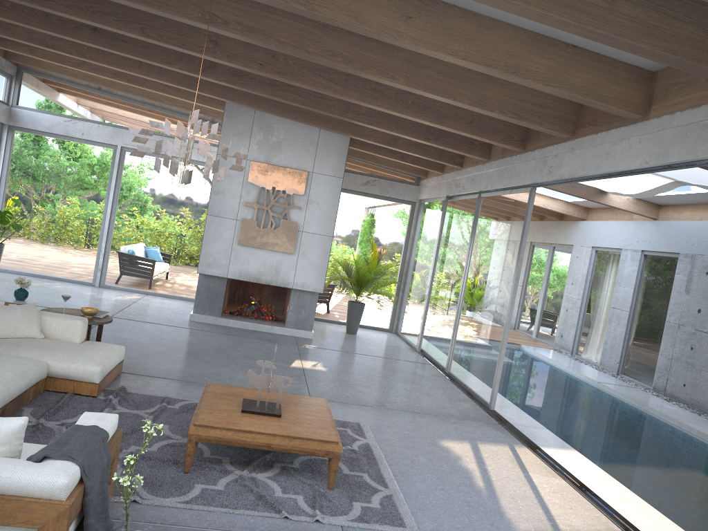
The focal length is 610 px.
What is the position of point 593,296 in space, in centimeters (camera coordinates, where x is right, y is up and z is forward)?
(523, -69, 1339)

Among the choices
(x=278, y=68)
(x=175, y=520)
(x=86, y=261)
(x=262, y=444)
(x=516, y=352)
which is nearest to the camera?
(x=175, y=520)

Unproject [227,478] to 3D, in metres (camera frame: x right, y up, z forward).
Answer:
(-0.86, -1.44, 4.16)

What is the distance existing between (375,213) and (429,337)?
3030 mm

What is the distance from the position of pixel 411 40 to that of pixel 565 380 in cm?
788

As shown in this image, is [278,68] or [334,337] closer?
[278,68]

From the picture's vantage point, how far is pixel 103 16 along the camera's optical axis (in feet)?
21.5

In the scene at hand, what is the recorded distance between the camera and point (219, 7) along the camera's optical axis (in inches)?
220

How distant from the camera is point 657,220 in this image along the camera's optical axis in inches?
460

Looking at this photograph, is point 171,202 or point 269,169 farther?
point 171,202

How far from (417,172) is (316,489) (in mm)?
8359

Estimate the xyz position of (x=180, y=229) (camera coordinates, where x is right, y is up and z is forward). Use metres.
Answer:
(-3.32, 0.70, 11.76)

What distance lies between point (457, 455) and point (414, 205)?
743cm

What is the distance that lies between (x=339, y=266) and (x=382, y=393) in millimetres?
5233

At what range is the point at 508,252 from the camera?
7.69m

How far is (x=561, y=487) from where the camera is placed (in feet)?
16.9

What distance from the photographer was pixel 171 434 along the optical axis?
15.6 feet

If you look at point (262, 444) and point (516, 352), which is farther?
point (516, 352)

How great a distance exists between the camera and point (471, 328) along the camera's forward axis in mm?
8536

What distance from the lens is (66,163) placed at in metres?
11.4

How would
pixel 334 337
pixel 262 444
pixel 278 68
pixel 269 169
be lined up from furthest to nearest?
1. pixel 334 337
2. pixel 269 169
3. pixel 278 68
4. pixel 262 444

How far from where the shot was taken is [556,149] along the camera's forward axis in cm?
647

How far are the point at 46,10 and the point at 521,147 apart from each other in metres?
5.48
